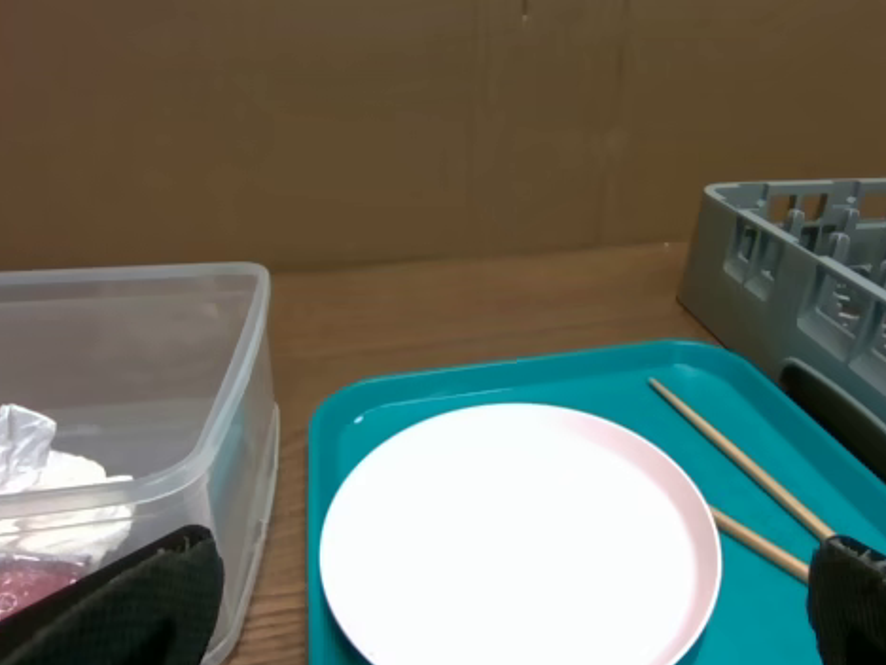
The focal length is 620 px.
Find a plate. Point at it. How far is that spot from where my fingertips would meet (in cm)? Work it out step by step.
Where the fingertips would meet: pixel (512, 560), depth ≈ 9.5 cm
Plate: pixel (523, 561), depth ≈ 29.6 cm
Ahead = object depth - fingertip depth = 29.6 - 9.5 = 20.1 cm
Right of the fingertips ≈ 0.3 cm
Down from the fingertips ≈ 7.2 cm
Straight-line distance = sqrt(ahead^2 + right^2 + down^2) = sqrt(20.1^2 + 0.3^2 + 7.2^2) = 21.4 cm
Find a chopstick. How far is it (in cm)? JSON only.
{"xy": [758, 474], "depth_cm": 35.5}
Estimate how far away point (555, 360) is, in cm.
44.0
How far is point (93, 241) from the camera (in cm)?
53.5
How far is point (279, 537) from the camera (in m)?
0.314
